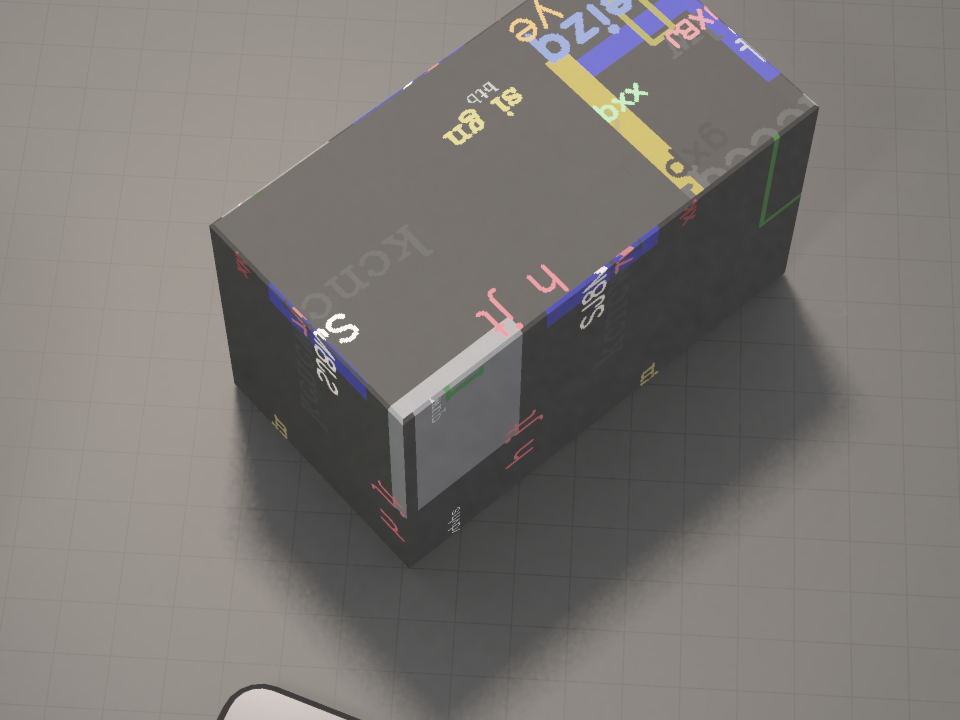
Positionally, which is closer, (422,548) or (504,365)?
(504,365)

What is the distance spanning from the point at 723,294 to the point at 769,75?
0.064m

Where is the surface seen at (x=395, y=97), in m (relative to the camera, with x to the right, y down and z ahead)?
(-0.019, -0.060, 0.600)

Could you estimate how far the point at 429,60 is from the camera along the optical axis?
0.697 meters

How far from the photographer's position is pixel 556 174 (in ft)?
1.937

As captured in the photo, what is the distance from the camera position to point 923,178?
0.680 m

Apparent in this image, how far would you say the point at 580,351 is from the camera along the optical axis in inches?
23.75

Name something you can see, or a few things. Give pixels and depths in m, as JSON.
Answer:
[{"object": "box", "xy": [510, 251], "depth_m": 0.581}]

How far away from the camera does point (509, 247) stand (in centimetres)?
58.1

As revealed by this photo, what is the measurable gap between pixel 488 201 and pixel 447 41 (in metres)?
0.124

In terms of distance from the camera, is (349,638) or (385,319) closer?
(385,319)

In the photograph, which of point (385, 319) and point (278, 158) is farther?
point (278, 158)

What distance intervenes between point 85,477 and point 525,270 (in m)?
0.130

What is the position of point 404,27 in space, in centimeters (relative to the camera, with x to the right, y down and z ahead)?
(-2.0, -8.9, 70.2)

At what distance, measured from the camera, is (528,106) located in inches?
23.60

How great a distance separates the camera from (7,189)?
0.677 m

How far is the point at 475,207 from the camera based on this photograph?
23.08 inches

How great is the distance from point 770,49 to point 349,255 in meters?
0.171
